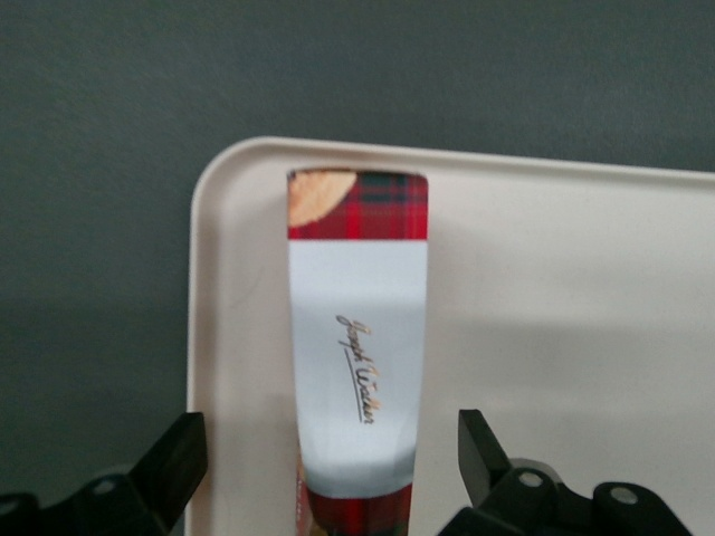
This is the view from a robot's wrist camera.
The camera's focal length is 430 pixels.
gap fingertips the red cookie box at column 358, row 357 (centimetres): 5
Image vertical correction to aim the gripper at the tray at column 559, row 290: up
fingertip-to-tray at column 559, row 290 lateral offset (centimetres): right 11
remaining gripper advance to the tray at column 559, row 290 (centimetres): 6
